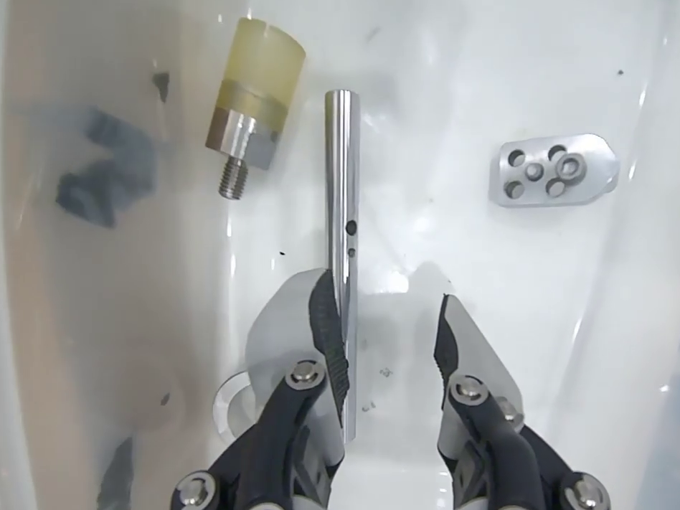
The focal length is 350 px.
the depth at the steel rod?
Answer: 134 mm.
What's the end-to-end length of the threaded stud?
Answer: 60 mm.
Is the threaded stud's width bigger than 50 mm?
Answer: No.
